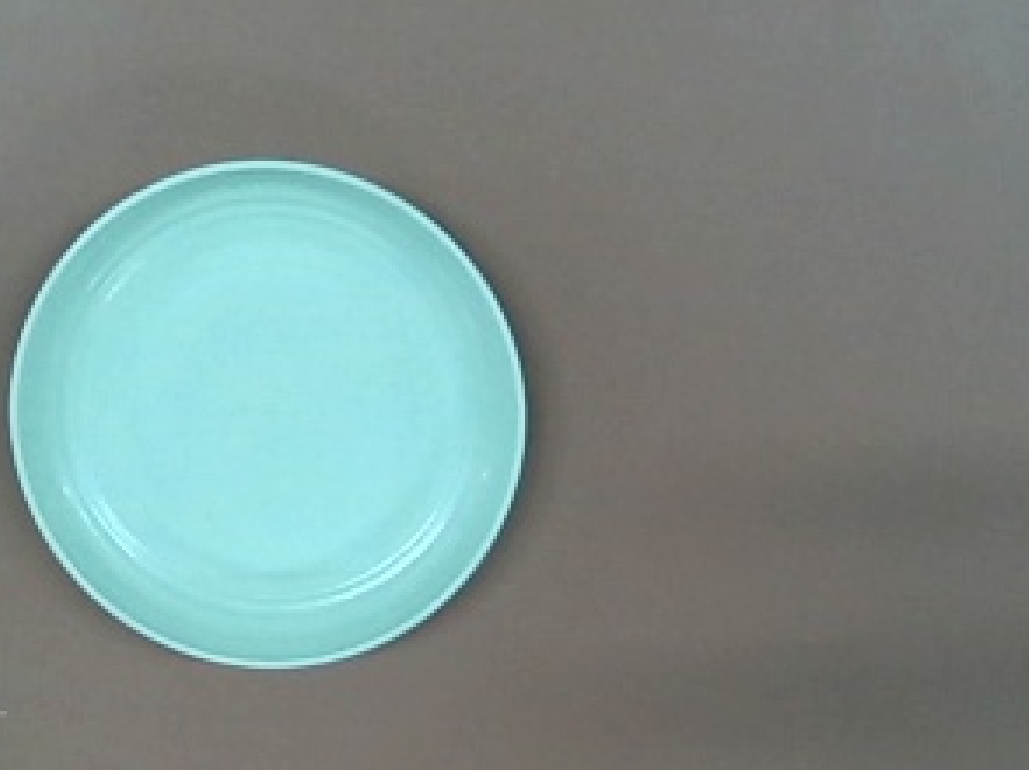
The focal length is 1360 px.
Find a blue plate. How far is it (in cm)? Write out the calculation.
Position in the image: (271, 372)
Edges: (12, 414), (523, 414)
Size in pixels = 523 - 12 = 511 px
True size ~ 19.8 cm
Distance from the camera = focal length * true size / size in pixels = 1360 * 19.8 / 511 = 52.7 cm
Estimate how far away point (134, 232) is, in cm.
51.3
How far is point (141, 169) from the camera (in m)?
0.521
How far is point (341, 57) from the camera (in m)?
0.512
